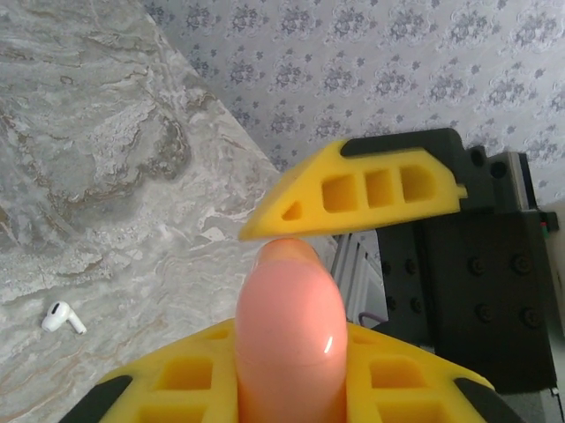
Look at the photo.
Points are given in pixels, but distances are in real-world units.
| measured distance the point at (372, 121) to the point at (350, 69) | 0.095 metres |
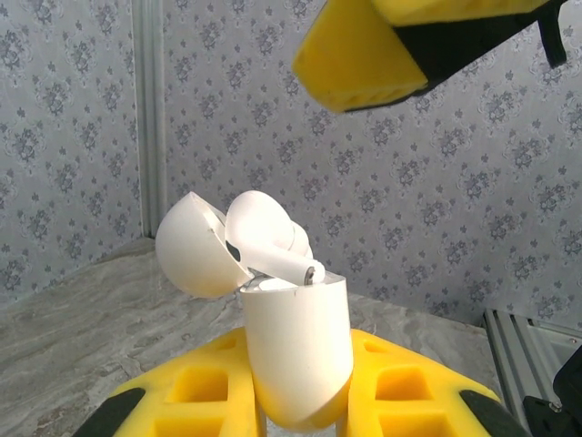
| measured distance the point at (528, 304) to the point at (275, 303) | 0.727 metres |
